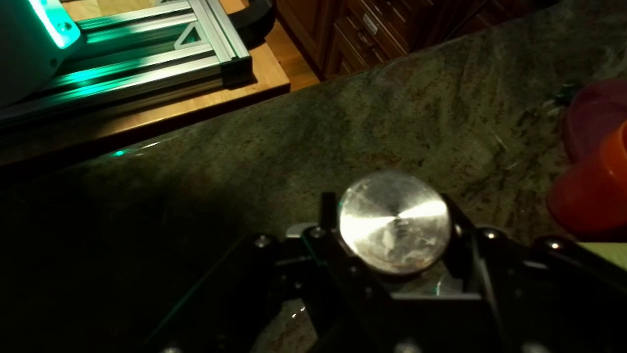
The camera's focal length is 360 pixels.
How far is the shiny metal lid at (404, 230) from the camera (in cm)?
14.1
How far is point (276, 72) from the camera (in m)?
0.46
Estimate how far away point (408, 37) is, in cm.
95.0
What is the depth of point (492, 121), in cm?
40.9
